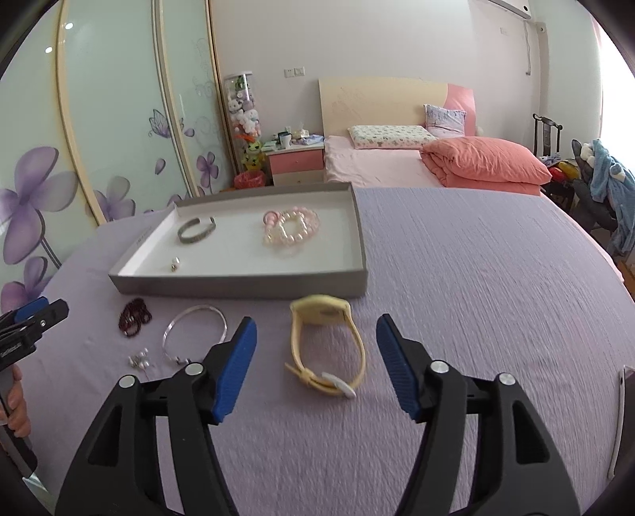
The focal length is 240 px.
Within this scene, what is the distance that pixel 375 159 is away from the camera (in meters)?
1.44

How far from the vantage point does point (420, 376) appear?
69mm

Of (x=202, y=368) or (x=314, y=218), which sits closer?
(x=202, y=368)

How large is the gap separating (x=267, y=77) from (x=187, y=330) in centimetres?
222.5

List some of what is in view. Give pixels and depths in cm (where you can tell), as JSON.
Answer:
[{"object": "silver cuff", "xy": [195, 230], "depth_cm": 35.8}, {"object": "yellow watch", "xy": [326, 349], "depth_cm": 18.8}, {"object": "purple cloth table", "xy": [476, 278], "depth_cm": 22.7}, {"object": "thin silver ring necklace", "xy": [195, 332]}, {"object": "nightstand", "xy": [296, 159], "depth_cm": 184.1}, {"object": "grey tray", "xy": [246, 287], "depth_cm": 22.3}]

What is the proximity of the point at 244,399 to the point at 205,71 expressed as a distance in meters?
2.24

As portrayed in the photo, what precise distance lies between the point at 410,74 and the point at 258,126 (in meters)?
1.45

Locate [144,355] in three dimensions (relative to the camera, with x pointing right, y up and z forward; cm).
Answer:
(-17.1, -9.7, 18.4)

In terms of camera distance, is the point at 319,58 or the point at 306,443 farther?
the point at 319,58

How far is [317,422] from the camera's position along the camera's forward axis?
0.14 m

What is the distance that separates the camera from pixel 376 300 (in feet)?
0.73

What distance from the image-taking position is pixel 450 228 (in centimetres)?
30.4

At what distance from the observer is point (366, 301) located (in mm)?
223

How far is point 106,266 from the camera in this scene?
31.7cm

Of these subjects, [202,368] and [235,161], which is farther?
[235,161]

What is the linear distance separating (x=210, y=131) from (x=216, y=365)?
2.05 metres

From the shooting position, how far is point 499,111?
167.5 centimetres

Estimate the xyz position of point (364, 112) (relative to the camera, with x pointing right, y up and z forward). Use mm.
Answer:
(414, 1246, 1813)
